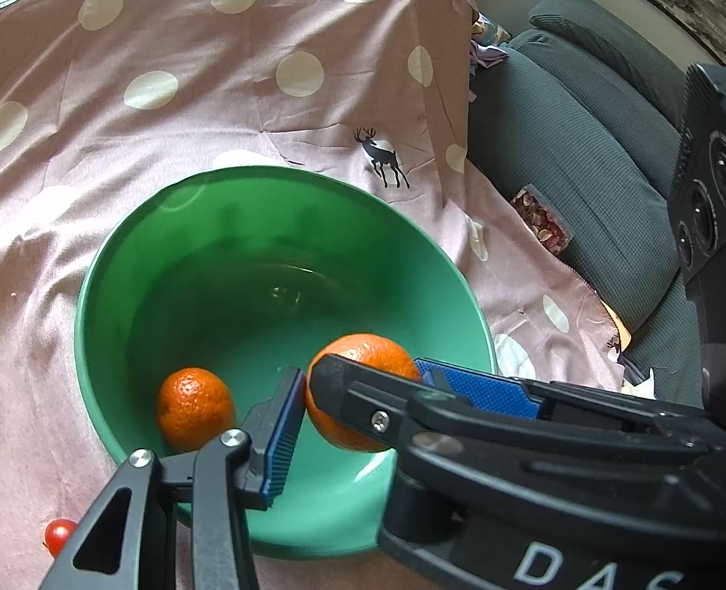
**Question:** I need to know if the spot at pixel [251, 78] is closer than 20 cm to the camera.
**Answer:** no

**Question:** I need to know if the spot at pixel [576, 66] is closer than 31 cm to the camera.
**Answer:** no

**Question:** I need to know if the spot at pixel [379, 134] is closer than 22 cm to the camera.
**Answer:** no

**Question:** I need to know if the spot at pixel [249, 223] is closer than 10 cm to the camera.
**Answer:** no

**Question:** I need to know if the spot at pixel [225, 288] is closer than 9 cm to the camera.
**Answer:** no

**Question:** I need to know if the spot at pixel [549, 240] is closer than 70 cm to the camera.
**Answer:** yes

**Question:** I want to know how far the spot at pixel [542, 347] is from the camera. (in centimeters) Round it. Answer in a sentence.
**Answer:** The spot at pixel [542, 347] sits about 36 cm away.

